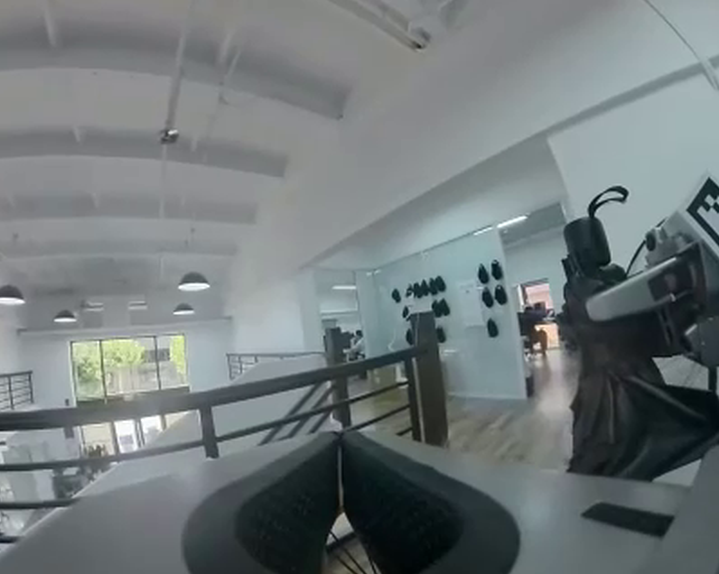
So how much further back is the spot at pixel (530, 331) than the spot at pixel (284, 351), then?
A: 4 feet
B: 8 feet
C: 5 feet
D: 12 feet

A

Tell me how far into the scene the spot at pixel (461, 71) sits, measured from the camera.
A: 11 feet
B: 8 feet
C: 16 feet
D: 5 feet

D

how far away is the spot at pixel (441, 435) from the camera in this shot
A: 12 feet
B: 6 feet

B

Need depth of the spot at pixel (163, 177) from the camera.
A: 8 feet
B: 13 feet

A

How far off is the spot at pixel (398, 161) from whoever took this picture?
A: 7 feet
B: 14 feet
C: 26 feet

A

